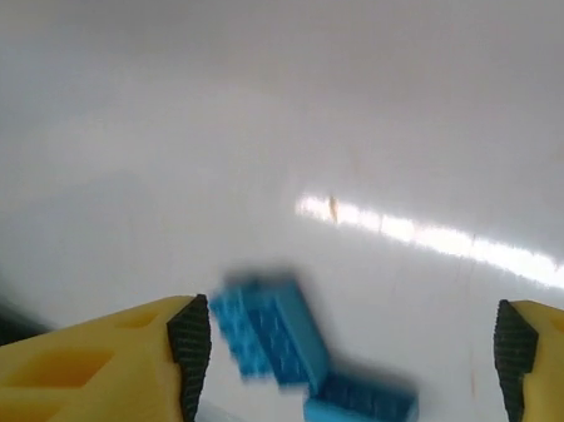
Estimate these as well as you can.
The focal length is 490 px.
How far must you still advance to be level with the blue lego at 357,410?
Around 12 cm forward.
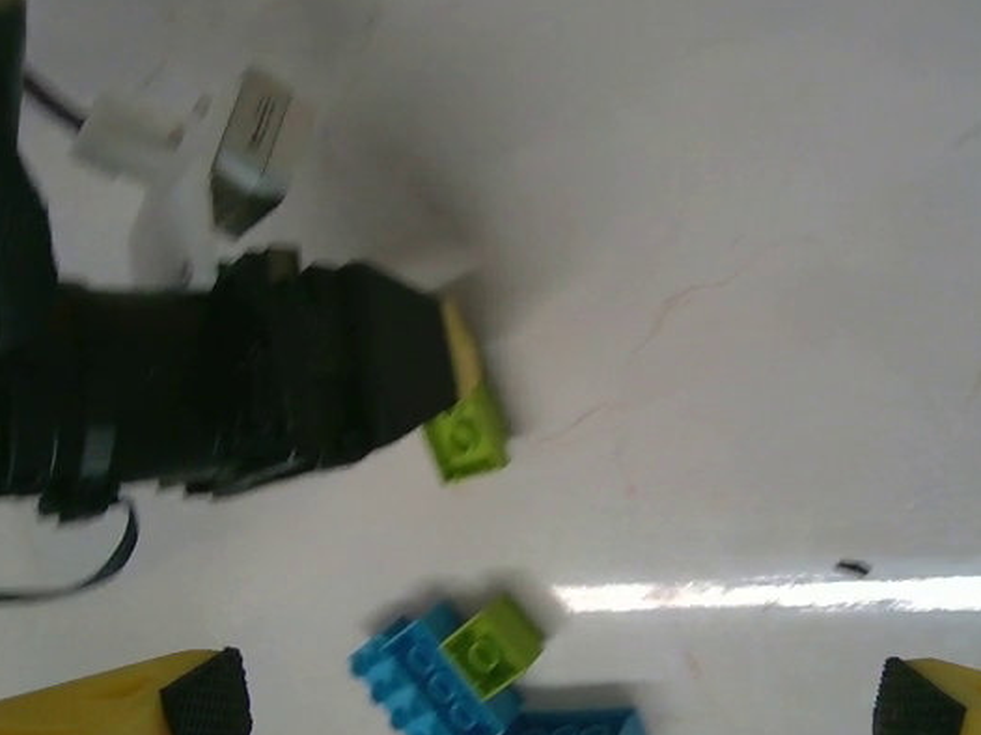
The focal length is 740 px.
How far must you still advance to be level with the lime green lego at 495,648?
Around 17 cm forward.
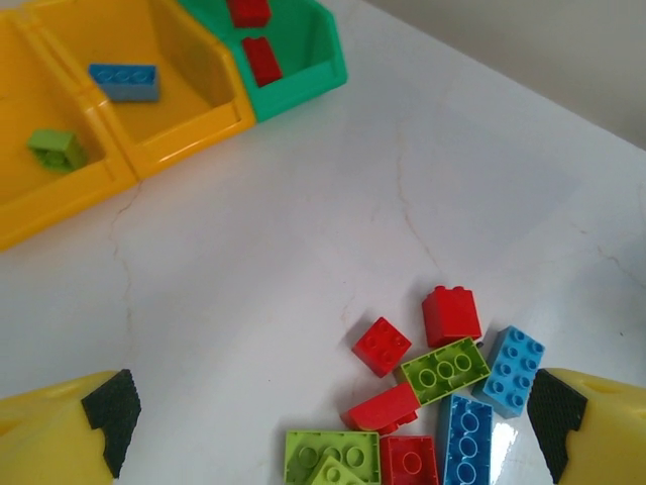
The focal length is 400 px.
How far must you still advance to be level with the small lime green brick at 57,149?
Around 25 cm forward.
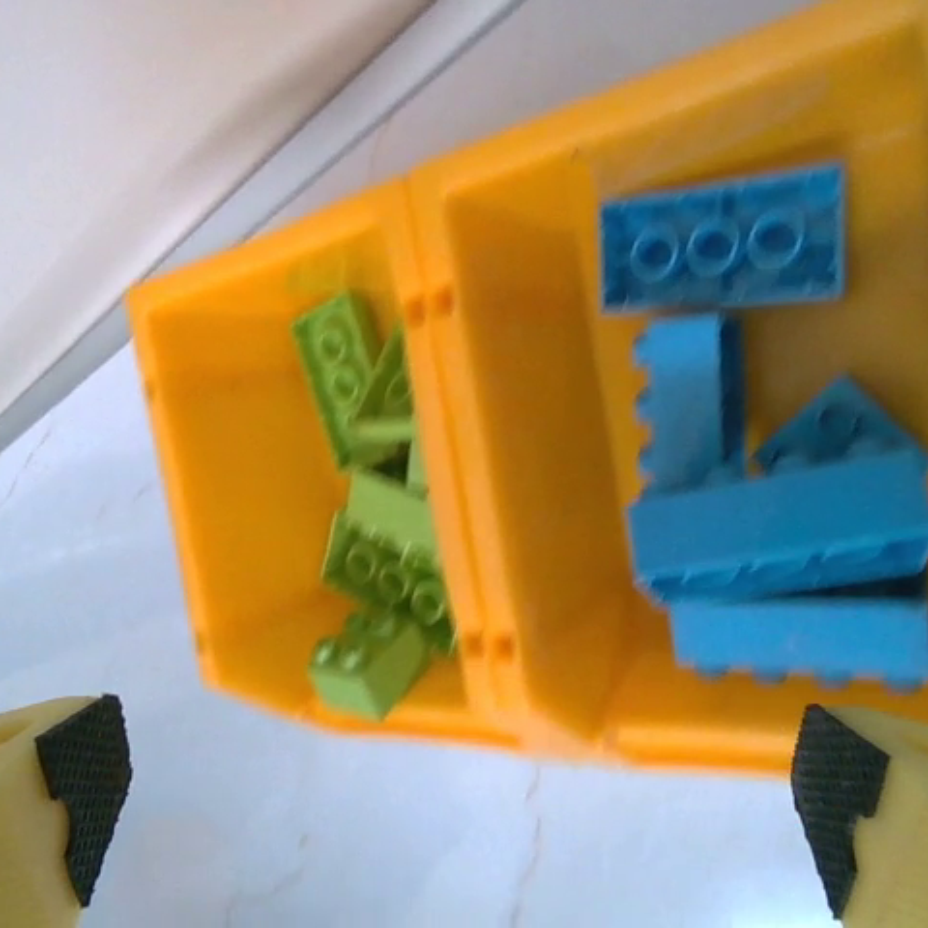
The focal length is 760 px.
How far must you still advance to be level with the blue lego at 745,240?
Around 14 cm forward.
